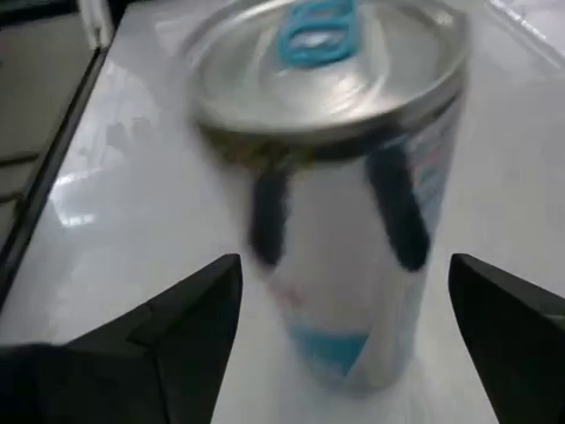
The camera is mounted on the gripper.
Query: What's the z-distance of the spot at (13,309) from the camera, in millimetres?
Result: about 218 millimetres
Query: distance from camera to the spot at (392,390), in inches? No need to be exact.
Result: about 6 inches
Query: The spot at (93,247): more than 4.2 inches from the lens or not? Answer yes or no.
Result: yes
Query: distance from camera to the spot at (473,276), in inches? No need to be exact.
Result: about 4 inches
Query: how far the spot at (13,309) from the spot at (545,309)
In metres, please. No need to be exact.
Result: about 0.25 metres
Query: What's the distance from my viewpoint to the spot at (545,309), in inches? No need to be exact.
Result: about 3 inches
